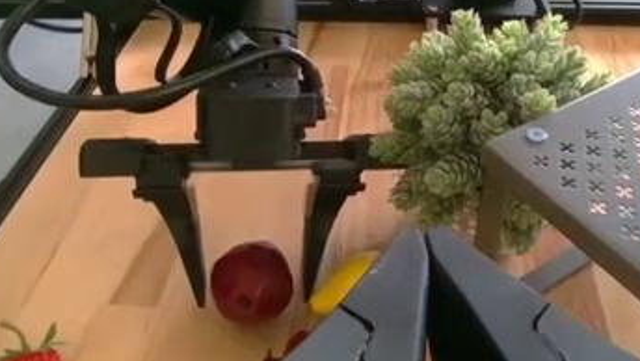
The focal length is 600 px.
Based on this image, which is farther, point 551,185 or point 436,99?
point 436,99

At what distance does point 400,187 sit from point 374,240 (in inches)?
2.73

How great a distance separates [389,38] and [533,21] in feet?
0.464

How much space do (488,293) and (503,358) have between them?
16 mm

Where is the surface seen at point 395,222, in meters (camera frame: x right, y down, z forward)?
(0.052, 0.028, 0.412)

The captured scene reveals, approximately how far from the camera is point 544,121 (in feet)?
0.872

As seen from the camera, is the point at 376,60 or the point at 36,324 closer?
the point at 36,324

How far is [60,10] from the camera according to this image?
65.6cm

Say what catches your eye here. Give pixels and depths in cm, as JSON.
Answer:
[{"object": "fruit", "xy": [250, 283], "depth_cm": 34.0}]

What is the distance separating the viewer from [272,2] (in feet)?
1.031

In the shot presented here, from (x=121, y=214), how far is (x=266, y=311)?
0.495ft

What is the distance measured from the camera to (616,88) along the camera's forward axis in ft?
0.915

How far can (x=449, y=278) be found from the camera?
0.084m

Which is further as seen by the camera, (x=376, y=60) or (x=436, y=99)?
(x=376, y=60)

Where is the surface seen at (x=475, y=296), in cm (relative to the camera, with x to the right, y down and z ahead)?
(2.0, 1.5, 7.6)

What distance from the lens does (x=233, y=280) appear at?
342 millimetres

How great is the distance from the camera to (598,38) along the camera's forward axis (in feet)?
1.831

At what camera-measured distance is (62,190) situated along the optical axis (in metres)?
0.460
